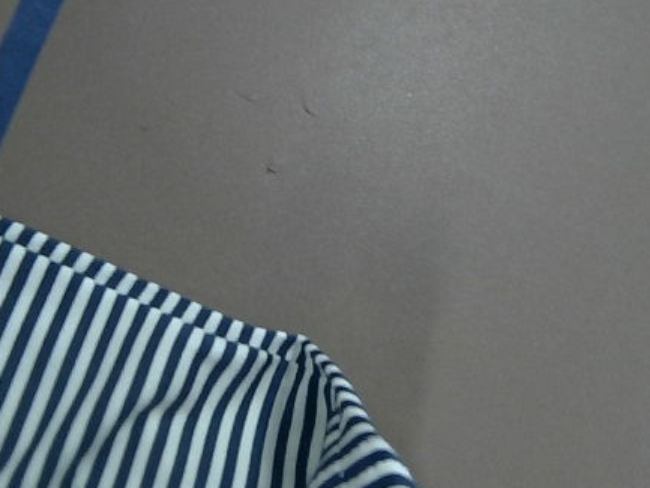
1. Determine whether the surface at [586, 173] is positioned at a distance of less than 14 cm from the camera. Reply YES or NO.
NO.
2. What is the direct line distance between the surface at [401, 356] and the surface at [586, 173] in cm?
8.8 cm.
3. depth from camera for the surface at [401, 356]
Give it in cm.
20.4 cm.
